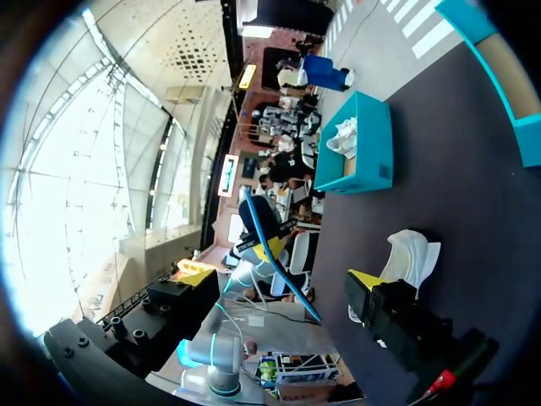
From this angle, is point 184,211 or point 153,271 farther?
point 184,211

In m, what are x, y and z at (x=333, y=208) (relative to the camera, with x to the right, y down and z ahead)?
(0.264, 0.002, 0.894)

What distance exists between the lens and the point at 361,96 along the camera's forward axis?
0.44m

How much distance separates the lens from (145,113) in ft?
11.98

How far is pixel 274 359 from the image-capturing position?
1599mm

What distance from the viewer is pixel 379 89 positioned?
154.5cm

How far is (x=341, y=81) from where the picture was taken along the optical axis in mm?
2407

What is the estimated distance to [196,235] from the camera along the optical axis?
22.850 feet

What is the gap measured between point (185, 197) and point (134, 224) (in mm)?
2559

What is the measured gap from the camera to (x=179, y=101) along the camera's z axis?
4725 mm

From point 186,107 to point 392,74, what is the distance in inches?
253.69

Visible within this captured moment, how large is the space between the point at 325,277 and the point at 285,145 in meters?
4.04

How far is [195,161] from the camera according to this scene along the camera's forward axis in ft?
20.34

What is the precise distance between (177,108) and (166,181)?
8.831 ft

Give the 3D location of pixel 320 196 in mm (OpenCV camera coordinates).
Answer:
(518, -155, 2359)

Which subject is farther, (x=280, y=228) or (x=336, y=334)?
(x=336, y=334)

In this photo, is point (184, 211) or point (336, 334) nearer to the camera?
point (336, 334)

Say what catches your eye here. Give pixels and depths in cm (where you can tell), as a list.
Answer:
- white shoe [342, 135]: 61.4 cm
- insole [260, 234]
